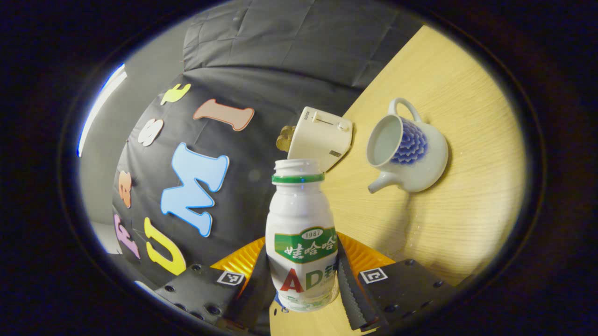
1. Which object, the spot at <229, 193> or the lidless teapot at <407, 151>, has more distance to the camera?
the spot at <229, 193>
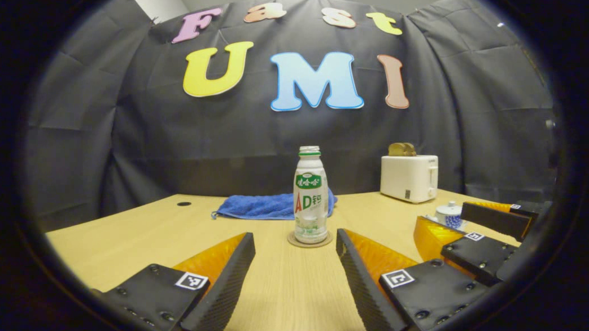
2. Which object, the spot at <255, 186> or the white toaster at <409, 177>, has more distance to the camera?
the spot at <255, 186>
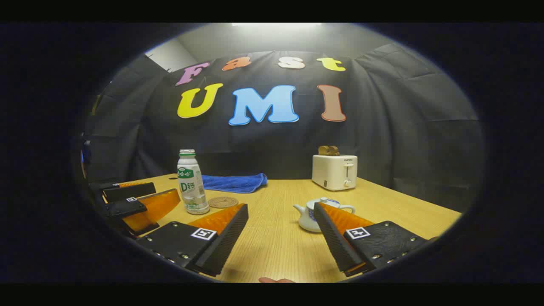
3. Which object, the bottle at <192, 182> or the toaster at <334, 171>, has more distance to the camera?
the toaster
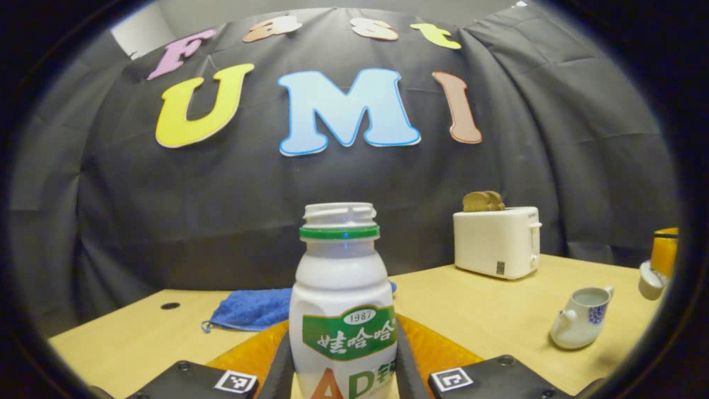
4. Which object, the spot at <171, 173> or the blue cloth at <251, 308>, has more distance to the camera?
the spot at <171, 173>
